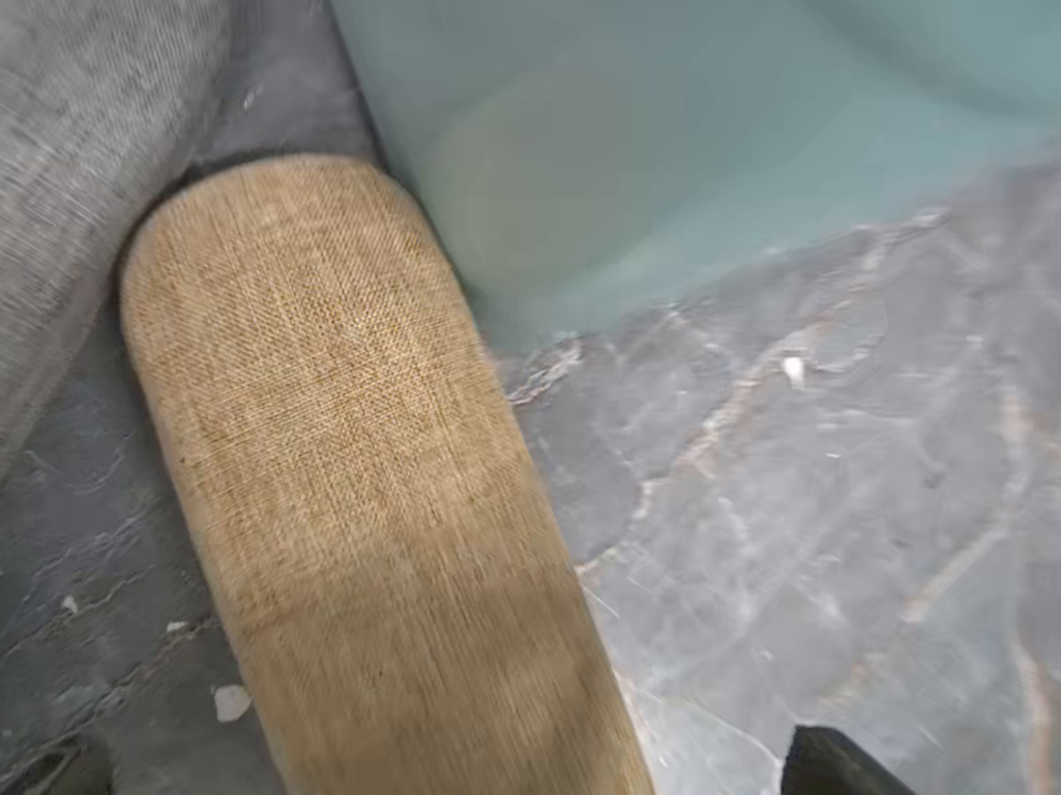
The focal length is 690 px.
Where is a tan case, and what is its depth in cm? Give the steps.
Pixel: (373, 501)
Endpoints: (240, 667), (564, 544)
Span in the image = sqrt((564 - 240)^2 + (667 - 544)^2) = 347 px
True span ≈ 6.0 cm
Depth = focal length * true span / span in the image = 690 * 6.0 / 347 = 11.9 cm
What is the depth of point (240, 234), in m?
0.12
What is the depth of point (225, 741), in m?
0.14
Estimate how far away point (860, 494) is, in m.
0.18
